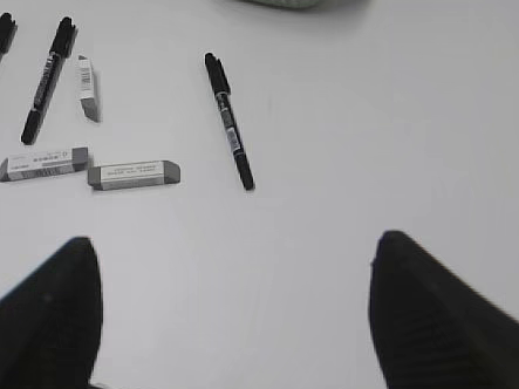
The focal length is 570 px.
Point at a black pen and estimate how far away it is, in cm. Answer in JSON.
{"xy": [222, 88], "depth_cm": 45.8}
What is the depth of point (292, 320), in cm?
35.1
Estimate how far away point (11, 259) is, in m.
0.376
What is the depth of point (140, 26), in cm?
51.7
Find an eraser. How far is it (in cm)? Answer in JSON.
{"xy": [143, 173], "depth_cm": 40.5}
